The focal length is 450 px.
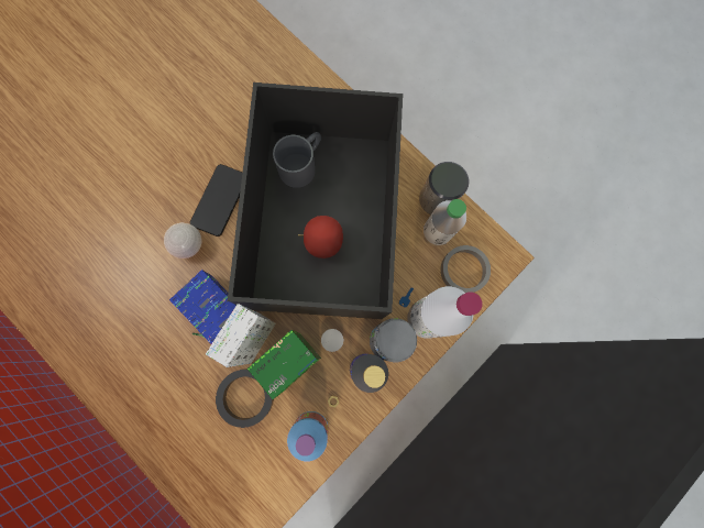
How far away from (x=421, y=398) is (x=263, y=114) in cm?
110.8

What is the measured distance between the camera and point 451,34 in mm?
1828

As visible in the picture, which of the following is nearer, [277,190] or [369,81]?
[277,190]

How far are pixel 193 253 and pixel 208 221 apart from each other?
79 millimetres

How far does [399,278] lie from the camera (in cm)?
89.7

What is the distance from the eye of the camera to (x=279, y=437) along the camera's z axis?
835mm

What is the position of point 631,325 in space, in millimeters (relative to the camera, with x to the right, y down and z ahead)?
(1010, 220, 1629)

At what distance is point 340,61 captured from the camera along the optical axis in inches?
70.53

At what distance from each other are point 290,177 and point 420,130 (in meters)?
1.019

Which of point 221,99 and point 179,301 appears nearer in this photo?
point 179,301

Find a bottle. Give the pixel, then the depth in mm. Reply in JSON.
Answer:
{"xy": [370, 373], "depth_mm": 636}

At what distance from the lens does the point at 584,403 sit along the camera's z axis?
84.2 cm

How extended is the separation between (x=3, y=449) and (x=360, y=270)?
623 mm

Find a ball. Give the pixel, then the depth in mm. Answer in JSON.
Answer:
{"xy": [183, 240], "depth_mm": 832}

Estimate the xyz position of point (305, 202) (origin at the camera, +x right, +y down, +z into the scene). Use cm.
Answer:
(-9.5, -12.4, 91.7)

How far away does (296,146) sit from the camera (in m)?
0.900

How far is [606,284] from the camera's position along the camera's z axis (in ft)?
5.428

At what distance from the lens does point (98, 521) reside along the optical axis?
2.225 feet

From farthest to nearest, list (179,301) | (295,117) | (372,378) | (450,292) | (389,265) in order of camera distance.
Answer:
1. (295,117)
2. (179,301)
3. (389,265)
4. (450,292)
5. (372,378)
